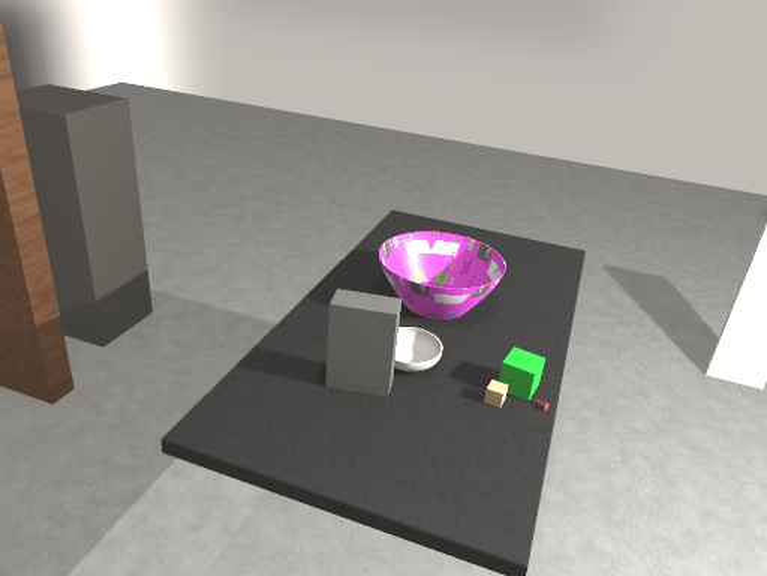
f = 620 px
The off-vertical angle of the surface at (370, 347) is 0°.
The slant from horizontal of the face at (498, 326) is 0°.
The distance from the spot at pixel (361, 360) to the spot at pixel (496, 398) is 228 millimeters.
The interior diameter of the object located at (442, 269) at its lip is 252 millimeters.
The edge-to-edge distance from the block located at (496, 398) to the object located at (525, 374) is 16 millimeters.
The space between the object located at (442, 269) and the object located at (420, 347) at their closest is 67 millimeters.
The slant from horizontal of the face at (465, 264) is 59°.
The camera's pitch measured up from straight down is 61°.
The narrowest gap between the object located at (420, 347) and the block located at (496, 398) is 98 millimeters.
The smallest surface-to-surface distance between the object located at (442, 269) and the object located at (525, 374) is 141 millimeters.
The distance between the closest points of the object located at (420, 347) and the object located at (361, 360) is 8 millimeters.
